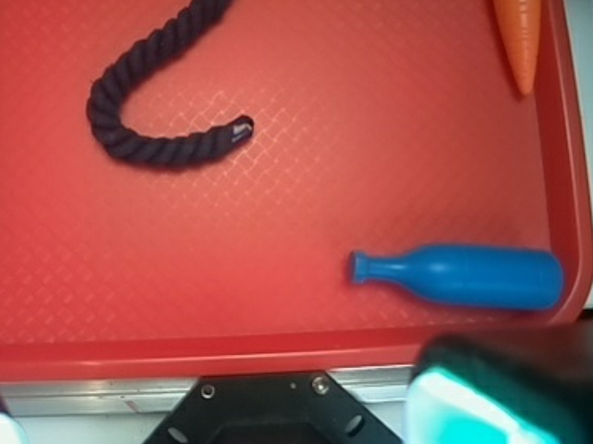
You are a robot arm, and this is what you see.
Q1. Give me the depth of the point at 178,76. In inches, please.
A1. It's roughly 11.8 in from the lens.

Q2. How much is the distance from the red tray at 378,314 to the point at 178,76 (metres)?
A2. 0.180 m

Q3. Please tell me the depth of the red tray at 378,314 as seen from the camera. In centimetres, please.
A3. Around 30.8 cm.

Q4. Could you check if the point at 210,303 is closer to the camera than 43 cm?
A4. Yes

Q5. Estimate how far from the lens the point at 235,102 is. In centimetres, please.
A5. It's about 30.5 cm away.

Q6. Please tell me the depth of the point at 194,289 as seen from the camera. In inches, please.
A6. Approximately 11.5 in.

